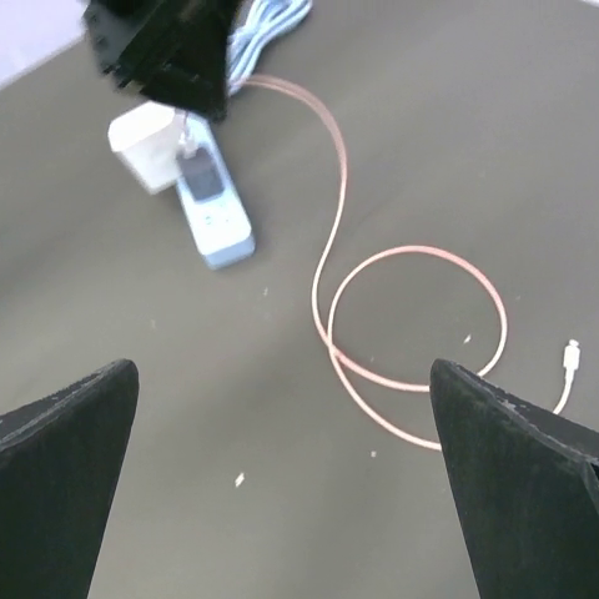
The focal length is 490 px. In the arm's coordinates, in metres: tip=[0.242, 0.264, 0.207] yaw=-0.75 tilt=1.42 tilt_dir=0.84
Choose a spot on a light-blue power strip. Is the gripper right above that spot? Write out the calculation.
Light-blue power strip: at (219, 224)
Spot straight below the gripper: (324, 490)
Error right in the image: about -0.076 m
Error up in the image: about 0.199 m
Image right, in the arm's axes = (cos(yaw), sin(yaw)) = (cos(-0.75), sin(-0.75)) = (0.732, -0.682)
Image up, in the arm's axes = (-sin(yaw), cos(yaw)) = (0.682, 0.732)
Move = error right * image right + error up * image up = -0.076 * (0.732, -0.682) + 0.199 * (0.682, 0.732) = (0.080, 0.198) m
Target = tip + move = (0.242, 0.264) + (0.080, 0.198) = (0.322, 0.462) m
Distance to move = sqrt(0.080^2 + 0.198^2) = 0.214 m
Lined up (within 0.02 m)? 0.214 >= 0.02, so no
